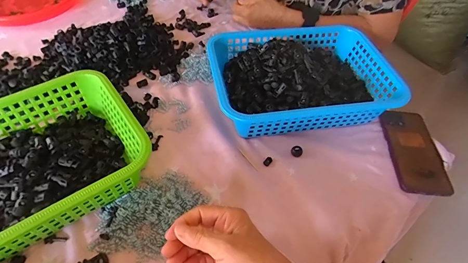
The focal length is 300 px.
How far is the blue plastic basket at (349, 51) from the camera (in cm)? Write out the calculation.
Endpoints: (219, 108), (409, 86)
True size ≈ 33.3 cm
Size in the image = √((409 - 219)² + (108 - 86)²) = 191 px
Distance = focal length × true size / size in the image = 300 × 33.3 / 191 = 52.3 cm
